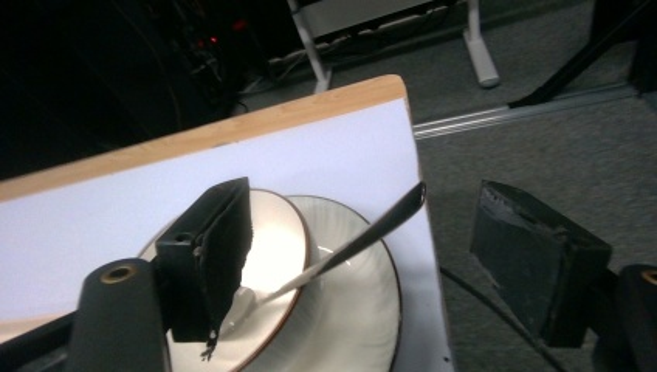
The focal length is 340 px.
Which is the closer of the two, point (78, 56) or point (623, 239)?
point (623, 239)

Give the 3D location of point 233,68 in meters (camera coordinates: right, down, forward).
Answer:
(-0.574, -0.707, 2.039)

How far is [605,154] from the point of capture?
953mm

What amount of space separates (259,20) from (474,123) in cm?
143.9

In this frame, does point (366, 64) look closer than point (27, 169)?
No

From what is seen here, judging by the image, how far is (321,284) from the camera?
0.170 meters

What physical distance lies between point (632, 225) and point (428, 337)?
913 mm

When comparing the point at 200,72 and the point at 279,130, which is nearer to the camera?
the point at 279,130

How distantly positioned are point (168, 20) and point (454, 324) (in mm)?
1937

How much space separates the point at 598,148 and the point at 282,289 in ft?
3.840

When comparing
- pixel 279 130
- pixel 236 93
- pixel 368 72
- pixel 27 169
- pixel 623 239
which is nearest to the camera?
pixel 279 130

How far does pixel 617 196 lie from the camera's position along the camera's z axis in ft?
2.823

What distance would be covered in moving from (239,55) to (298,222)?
6.886 ft

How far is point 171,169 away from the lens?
0.418 m

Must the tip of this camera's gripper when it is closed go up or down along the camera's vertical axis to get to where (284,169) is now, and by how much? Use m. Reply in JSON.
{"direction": "up", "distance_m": 0.022}

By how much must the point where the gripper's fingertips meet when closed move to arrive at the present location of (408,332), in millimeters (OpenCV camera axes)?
(37, 77, 79)

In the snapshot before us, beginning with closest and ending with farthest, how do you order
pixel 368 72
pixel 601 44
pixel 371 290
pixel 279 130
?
pixel 371 290 < pixel 279 130 < pixel 601 44 < pixel 368 72

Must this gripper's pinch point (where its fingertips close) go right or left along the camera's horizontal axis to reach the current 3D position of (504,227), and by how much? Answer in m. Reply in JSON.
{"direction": "right", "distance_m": 0.036}

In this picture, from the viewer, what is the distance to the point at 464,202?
1001 millimetres

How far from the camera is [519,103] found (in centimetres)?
118.3

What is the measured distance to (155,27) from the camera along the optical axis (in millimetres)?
1338

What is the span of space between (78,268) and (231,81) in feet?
6.053

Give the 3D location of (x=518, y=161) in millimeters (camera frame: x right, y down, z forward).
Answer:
(587, -73, 1034)

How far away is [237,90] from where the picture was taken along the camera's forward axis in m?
2.042

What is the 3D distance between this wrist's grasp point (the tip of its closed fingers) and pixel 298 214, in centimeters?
7.2

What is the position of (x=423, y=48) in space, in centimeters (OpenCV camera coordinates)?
(48.9, -69.7, 171.2)

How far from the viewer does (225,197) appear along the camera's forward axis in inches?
3.18
